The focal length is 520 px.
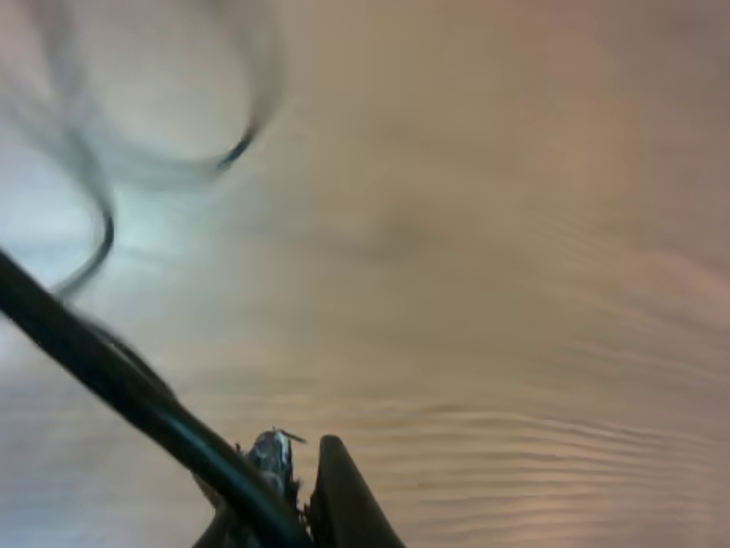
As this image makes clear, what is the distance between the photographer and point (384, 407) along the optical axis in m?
0.327

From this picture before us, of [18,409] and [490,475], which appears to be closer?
[18,409]

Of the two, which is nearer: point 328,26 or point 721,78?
point 328,26

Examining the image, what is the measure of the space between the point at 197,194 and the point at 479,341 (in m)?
0.220

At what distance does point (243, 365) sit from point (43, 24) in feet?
0.643

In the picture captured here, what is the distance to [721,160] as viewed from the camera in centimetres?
57.1

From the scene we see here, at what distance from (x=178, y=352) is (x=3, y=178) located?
0.378 feet

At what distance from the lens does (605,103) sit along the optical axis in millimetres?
468

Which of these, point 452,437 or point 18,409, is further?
point 452,437

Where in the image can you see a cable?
(48, 320)

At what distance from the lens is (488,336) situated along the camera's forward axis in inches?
14.90

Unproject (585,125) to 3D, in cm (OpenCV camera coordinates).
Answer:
(18.4, -12.5, 45.2)

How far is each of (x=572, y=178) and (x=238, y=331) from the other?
1.010ft

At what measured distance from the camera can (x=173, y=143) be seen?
0.260 meters

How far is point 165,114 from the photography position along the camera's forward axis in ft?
0.848

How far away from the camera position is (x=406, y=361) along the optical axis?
0.338 m

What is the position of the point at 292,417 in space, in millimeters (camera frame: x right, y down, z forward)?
(-42, 82, 292)

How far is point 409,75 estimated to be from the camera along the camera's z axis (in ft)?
1.147

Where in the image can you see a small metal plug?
[271,453]
